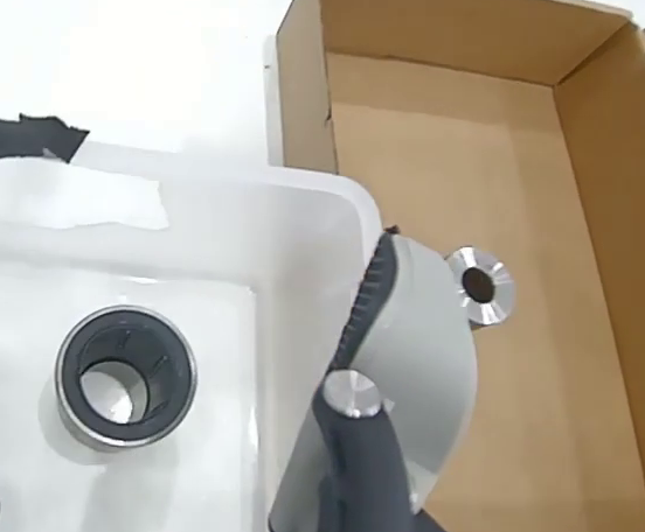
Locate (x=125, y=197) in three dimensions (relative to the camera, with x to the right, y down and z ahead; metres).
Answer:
(-0.077, -0.027, 0.210)

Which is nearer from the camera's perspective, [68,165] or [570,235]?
[68,165]

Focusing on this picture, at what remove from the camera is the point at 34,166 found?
0.607ft

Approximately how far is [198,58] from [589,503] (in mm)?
330

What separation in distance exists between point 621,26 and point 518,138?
0.09 m

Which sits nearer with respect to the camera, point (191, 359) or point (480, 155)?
point (191, 359)

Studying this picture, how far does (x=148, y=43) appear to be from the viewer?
0.32 metres

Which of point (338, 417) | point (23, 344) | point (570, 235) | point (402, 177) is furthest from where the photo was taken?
point (570, 235)

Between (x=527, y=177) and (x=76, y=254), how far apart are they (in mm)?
287

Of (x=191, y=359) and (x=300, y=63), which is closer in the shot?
(x=191, y=359)

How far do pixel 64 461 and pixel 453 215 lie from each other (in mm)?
258

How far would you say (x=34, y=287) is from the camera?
249mm

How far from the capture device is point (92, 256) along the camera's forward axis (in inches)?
10.13

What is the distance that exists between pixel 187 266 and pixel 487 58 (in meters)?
0.25

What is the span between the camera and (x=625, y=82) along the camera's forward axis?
15.24 inches

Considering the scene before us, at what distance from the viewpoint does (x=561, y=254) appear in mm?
383

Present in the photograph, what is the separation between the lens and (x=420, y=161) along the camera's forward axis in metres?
0.37

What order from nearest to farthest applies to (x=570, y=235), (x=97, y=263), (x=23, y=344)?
(x=23, y=344) < (x=97, y=263) < (x=570, y=235)

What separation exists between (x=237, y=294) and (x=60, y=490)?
0.13 m

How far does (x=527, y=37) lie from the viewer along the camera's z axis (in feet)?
1.26

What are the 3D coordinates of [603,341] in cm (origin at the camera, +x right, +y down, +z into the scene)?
(16.0, 4.4, 37.2)

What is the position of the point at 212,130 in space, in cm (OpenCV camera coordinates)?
(-6.4, -8.0, 32.0)

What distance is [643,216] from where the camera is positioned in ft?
1.22
